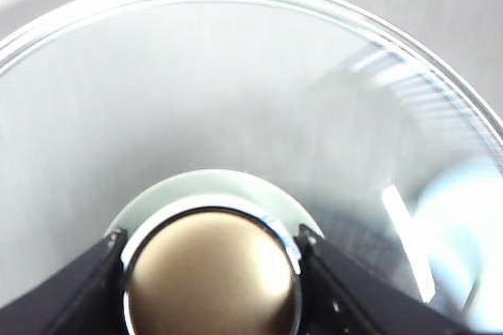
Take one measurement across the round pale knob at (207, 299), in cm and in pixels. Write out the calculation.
Actual span ≈ 3.5 cm
Opposite edges: (129, 307), (293, 292)
Span in the image = √((293 - 129)² + (307 - 292)²) = 165 px
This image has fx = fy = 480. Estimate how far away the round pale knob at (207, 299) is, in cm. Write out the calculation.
Depth = focal length × actual span / span in the image = 480 × 3.5 / 165 = 10.2 cm
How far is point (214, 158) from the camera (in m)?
0.513
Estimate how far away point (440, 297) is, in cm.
36.0
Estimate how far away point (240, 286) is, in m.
0.103
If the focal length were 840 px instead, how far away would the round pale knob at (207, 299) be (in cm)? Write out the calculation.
Depth = focal length × actual span / span in the image = 840 × 3.5 / 165 = 17.8 cm
